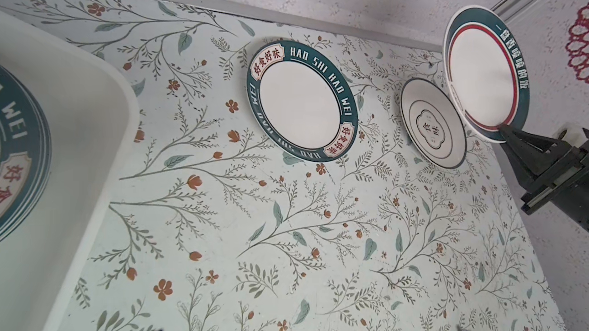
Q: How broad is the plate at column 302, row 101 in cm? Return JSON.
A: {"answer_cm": 17.8}
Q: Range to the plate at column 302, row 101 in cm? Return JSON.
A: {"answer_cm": 43.9}
